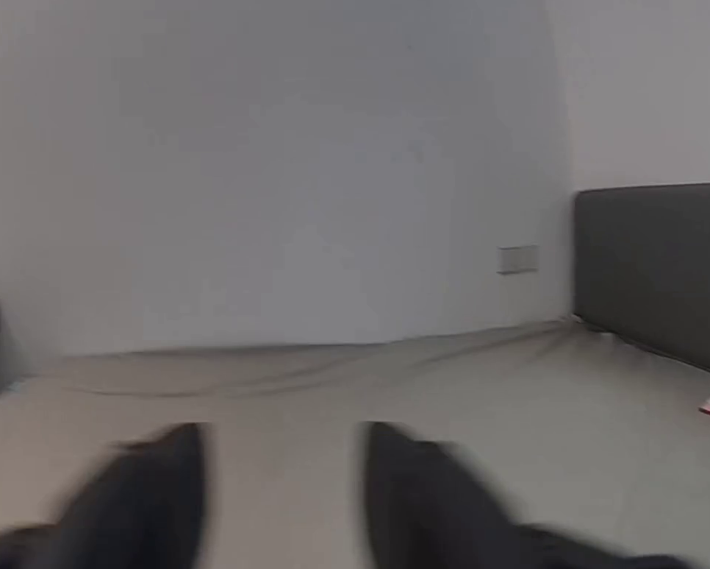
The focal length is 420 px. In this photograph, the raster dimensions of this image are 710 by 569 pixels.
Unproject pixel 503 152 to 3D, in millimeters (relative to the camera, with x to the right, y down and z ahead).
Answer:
(570, -476, 1465)

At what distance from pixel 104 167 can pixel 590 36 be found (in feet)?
6.011

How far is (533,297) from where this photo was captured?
1.573 m

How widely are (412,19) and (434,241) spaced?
2.686ft

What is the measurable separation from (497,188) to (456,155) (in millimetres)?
201

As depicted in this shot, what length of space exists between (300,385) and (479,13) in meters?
1.486

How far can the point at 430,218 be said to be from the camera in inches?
56.87

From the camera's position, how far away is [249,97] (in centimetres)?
125.7

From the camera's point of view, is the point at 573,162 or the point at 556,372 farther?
the point at 573,162

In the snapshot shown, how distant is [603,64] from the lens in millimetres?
1229

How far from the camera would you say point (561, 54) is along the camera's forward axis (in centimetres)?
142.1

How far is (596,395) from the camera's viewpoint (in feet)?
3.087

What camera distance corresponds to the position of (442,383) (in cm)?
111.0

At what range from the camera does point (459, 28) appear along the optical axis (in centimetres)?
136.1

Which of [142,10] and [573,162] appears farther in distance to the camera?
[573,162]

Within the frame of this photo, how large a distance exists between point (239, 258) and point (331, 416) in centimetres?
64.5

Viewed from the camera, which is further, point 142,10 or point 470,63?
point 470,63

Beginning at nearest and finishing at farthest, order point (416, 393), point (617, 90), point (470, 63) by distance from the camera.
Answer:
point (416, 393) < point (617, 90) < point (470, 63)

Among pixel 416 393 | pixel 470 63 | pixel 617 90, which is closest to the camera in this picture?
pixel 416 393

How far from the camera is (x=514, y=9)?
1394 mm

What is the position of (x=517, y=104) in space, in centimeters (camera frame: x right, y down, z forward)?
(65.0, -67.1, 145.0)

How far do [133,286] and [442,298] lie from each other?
108.5 centimetres

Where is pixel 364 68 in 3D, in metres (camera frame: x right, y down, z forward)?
(0.051, -0.740, 1.317)
